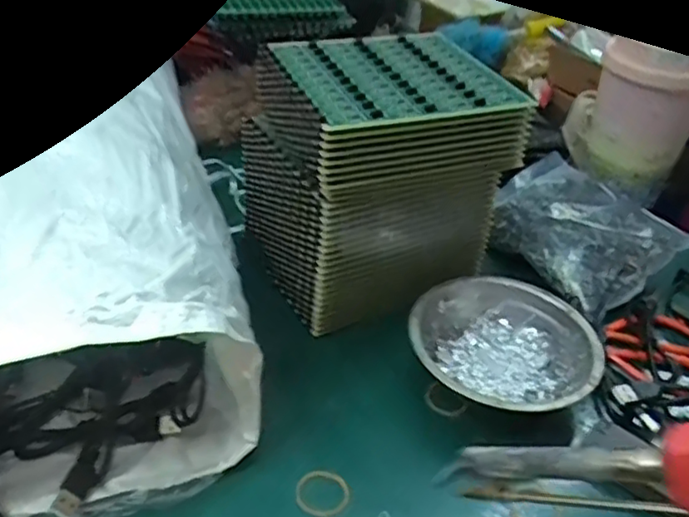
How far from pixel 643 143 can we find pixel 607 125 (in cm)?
3.8

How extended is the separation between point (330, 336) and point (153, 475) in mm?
175

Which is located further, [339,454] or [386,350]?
[386,350]

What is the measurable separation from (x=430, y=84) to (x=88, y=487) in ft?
1.106

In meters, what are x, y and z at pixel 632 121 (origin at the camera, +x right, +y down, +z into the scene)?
(0.242, -0.115, 0.541)

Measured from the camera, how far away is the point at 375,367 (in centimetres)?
47.4

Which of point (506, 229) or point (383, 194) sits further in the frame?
point (506, 229)

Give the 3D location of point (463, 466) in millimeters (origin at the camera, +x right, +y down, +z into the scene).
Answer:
(54, 94, 290)

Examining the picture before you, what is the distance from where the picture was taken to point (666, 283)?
53.7 cm

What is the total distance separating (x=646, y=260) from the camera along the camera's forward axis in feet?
1.725

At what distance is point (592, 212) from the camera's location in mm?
562

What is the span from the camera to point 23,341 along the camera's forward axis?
305 mm

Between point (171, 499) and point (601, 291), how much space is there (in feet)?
1.164

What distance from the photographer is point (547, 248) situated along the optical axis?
1.790ft

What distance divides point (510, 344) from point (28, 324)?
1.067 ft

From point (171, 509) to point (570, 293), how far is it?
1.109 ft

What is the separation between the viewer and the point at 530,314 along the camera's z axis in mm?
486

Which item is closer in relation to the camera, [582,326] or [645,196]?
[582,326]

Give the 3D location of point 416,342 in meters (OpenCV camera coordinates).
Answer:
(0.048, 0.057, 0.434)

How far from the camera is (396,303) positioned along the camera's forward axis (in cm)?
51.8

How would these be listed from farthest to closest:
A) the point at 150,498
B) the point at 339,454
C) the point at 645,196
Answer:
1. the point at 645,196
2. the point at 339,454
3. the point at 150,498

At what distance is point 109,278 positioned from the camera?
32.7 centimetres

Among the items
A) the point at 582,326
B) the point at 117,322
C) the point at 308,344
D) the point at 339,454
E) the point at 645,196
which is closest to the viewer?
the point at 117,322
